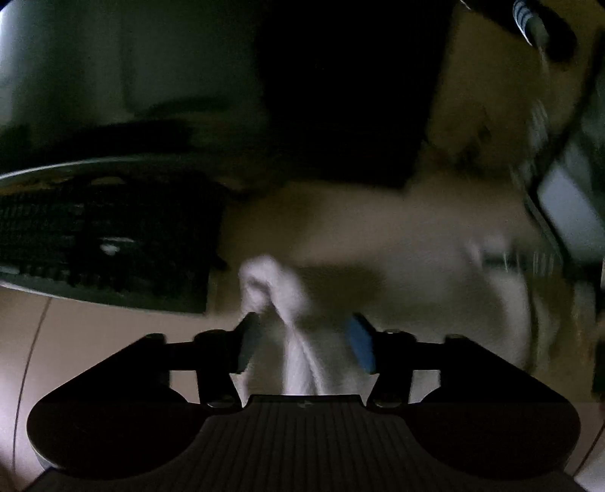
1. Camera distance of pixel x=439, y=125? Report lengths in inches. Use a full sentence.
The estimated depth of pixel x=439, y=125 from the camera is 15.5 in.
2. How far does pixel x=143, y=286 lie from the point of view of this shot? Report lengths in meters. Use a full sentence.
Pixel x=143, y=286 appears at a camera distance of 0.228 m.
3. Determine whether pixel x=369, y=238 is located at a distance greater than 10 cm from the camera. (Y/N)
Y
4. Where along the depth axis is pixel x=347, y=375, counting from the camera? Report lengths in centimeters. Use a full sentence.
Pixel x=347, y=375 lies at roughly 20.4 cm from the camera.
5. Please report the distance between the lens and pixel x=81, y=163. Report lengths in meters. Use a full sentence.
From where the picture was taken, pixel x=81, y=163 is about 0.231 m away.
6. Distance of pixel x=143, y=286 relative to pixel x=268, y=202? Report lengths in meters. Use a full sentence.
From pixel x=268, y=202 to pixel x=143, y=286 it is 0.173 m.
